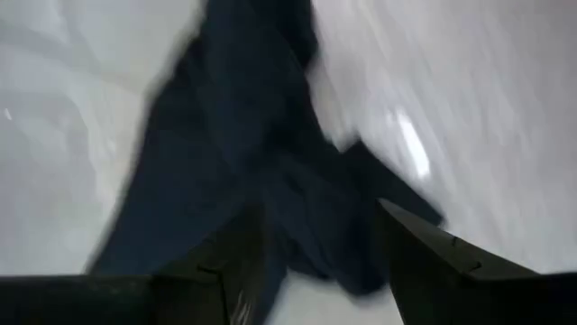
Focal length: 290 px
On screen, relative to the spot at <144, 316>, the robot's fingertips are higher.
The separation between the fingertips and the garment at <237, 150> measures 15.4 centimeters.
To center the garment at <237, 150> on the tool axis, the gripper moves 5.5 centimeters left and 2.1 centimeters down.
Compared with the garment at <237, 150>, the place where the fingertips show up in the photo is lower.
